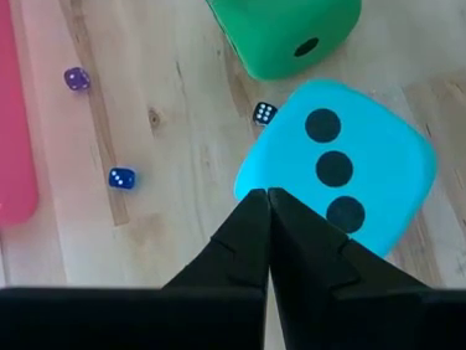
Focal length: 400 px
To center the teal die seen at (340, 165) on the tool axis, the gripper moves 40 mm right and 23 mm down.
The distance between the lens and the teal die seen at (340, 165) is 187 mm.
